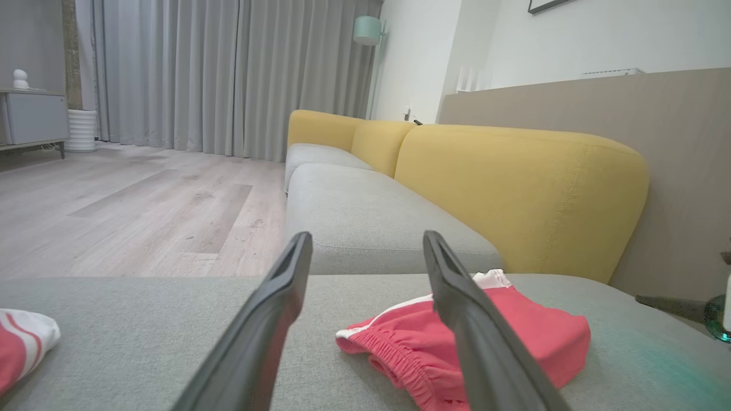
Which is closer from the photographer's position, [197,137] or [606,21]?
[606,21]

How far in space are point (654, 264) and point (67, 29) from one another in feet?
12.980

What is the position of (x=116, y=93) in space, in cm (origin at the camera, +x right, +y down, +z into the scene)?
(-273.3, -137.1, 291.3)

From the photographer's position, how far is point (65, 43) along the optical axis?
2.154 metres

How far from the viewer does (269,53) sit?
3180mm

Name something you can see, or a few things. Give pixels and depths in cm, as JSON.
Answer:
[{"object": "yellow backrest", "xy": [513, 194], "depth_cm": 80.9}]

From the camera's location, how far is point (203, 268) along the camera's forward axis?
1.027 meters

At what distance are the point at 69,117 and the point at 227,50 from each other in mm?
1649

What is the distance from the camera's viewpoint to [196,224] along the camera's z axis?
137.5 centimetres

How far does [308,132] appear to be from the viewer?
2849 millimetres

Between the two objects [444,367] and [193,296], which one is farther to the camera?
[193,296]

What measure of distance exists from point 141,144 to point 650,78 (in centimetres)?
418.1

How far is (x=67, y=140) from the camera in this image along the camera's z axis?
208.3 centimetres

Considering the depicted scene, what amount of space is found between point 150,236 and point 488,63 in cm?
217.5

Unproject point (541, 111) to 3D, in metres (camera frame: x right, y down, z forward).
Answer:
(0.717, -0.442, 1.117)

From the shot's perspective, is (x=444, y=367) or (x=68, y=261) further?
(x=68, y=261)

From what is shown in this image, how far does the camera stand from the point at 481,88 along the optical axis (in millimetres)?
1820

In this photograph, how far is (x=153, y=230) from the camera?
1.240 metres
